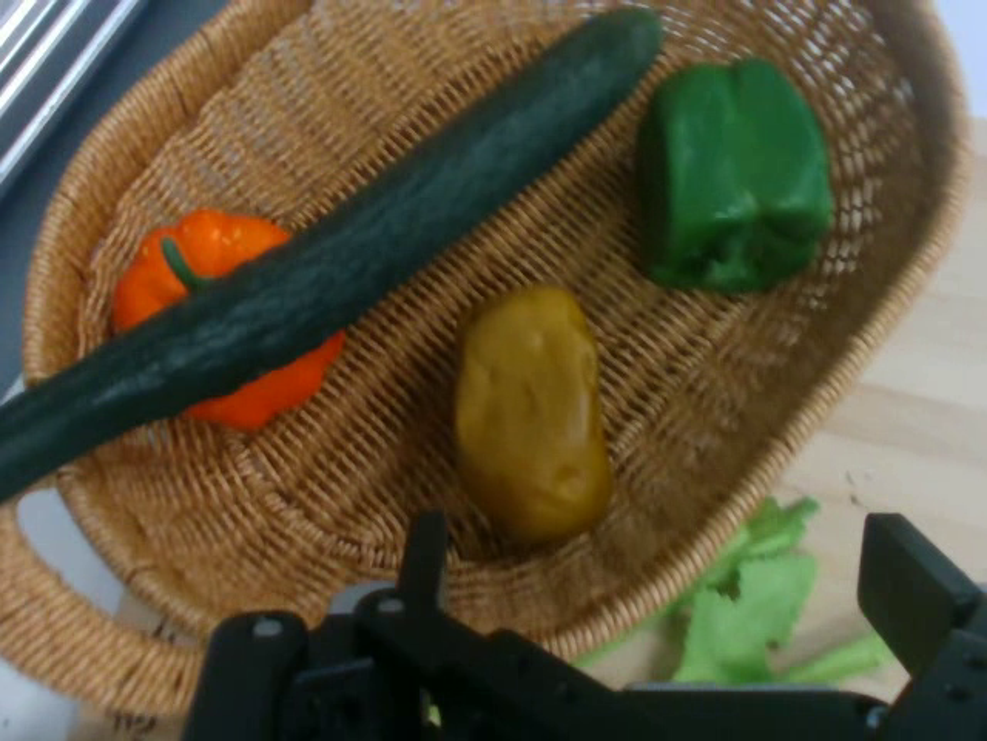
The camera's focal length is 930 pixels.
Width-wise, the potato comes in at 5.1 centimetres.
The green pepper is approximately 7.1 centimetres in width.
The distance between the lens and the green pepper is 33.3 centimetres.
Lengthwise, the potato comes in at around 9.0 centimetres.
